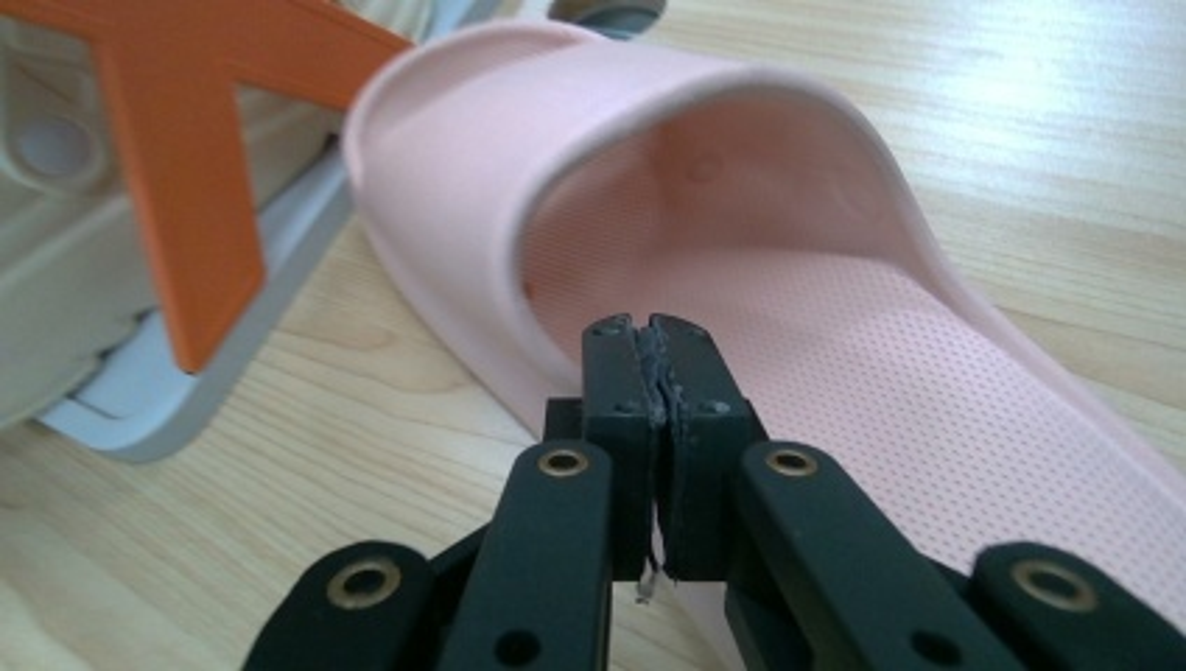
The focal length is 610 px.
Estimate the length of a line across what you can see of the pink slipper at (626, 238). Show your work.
Actual size ≈ 20.2 cm
Edge pixels: (345, 147), (1082, 387)
Size in the image = √((1082 - 345)² + (387 - 147)²) = 775 px
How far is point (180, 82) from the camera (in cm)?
15.4
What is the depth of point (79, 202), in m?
0.171
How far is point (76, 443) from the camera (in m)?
0.197
